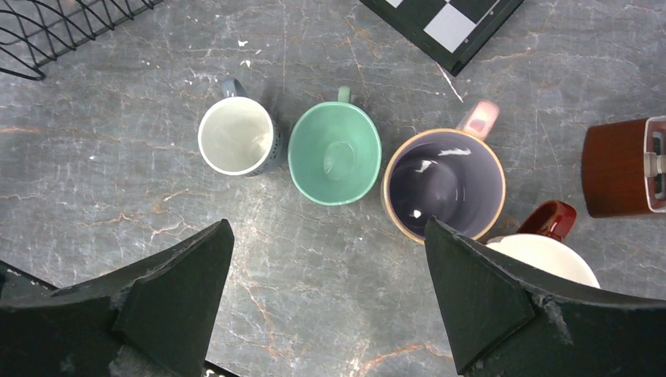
**Which side of the fingers is the brown metronome on, and how far over?
A. 256 millimeters right
B. 256 millimeters left**
A

**what depth is the brown metronome at
A. 703 millimeters
B. 452 millimeters
C. 291 millimeters**
C

**How much do the fingers need to go left or right to get in line with the white cup at <236, 136>?
A. 93 millimeters right
B. 93 millimeters left**
B

**After a 300 millimeters push forward along its pointing axis, is the end effector still shy of the white cup at <236, 136>?
A. Yes
B. No**
B

**Along the direction of approach, how far does the teal cup at <334, 153> lie ahead of the tips?
A. 88 millimeters
B. 759 millimeters
C. 371 millimeters
D. 181 millimeters**
D

**With respect to the gripper, is the beige-pink cup at <444, 184> located on the left or on the right?
A. left
B. right**
B

**I need to line up with the red handle. How far sideways?
A. 187 millimeters right
B. 187 millimeters left**
A

**Estimate how far from the lens the red handle is.
A. 129 millimeters
B. 28 millimeters
C. 274 millimeters
D. 60 millimeters**
C

